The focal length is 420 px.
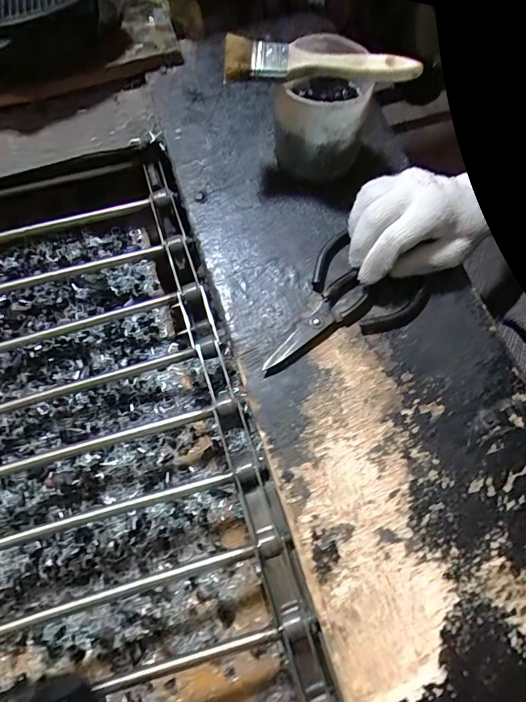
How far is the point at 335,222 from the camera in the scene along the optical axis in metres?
0.435

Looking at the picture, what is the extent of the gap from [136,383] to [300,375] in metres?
0.196

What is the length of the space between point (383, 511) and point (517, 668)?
0.451ft

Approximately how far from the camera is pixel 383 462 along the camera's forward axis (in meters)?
0.356

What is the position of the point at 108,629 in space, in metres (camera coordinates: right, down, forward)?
(-0.152, 0.273, 0.418)

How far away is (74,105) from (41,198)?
0.125 meters

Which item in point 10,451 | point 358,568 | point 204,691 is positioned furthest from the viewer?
point 10,451

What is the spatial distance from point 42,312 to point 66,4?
12.51 inches

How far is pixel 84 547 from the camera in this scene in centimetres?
43.3

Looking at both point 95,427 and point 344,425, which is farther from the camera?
point 95,427

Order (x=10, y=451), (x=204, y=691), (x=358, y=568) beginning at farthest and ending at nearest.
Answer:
(x=10, y=451)
(x=204, y=691)
(x=358, y=568)

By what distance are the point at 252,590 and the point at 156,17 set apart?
2.162ft

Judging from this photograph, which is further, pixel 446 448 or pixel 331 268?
pixel 331 268

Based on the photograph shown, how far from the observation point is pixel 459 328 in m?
0.397

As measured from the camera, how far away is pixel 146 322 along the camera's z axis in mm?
511

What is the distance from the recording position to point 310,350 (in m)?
0.388

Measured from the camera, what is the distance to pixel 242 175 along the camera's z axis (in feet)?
1.499

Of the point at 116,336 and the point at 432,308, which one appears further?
the point at 116,336

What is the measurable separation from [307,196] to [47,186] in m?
0.328

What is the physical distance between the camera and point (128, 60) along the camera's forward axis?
49.6cm

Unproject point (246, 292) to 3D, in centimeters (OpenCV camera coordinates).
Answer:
(-1.6, -5.7, 40.9)

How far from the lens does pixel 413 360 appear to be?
15.19 inches

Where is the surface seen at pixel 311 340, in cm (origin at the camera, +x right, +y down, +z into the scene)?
(4.5, -1.0, 38.7)
